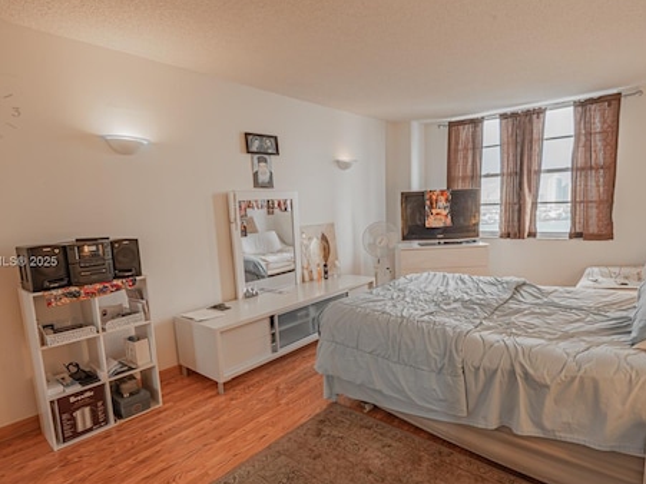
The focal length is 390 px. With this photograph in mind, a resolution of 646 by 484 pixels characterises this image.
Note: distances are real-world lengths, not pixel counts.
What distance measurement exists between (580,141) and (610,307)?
287 centimetres

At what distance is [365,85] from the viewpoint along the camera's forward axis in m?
3.79

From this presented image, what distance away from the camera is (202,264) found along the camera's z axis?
345 cm

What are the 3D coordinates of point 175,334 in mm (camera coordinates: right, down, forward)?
(-1242, 789, 3255)

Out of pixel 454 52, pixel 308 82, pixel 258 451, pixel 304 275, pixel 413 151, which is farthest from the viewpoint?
pixel 413 151

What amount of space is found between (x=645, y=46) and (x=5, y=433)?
17.3ft

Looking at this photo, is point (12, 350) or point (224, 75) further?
point (224, 75)

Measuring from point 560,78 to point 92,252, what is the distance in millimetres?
4212

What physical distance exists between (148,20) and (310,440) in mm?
2720

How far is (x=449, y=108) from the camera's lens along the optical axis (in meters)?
4.78

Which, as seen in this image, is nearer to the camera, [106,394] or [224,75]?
[106,394]

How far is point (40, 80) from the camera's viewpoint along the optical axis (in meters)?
2.56

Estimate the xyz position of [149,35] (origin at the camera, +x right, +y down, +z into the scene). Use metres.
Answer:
(-1.12, -1.33, 2.61)

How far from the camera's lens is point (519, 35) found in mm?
2711

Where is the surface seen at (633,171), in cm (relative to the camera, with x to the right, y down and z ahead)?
(348, -78, 428)

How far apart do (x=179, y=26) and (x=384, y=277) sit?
386 cm

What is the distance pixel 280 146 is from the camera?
13.4 feet

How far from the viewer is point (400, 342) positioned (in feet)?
7.30

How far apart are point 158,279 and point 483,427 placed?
2.57 metres

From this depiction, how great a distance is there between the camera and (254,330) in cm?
321

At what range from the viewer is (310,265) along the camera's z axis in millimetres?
4406

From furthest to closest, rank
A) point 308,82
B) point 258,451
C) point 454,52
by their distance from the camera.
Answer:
point 308,82 > point 454,52 > point 258,451

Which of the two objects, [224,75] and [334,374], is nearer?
[334,374]
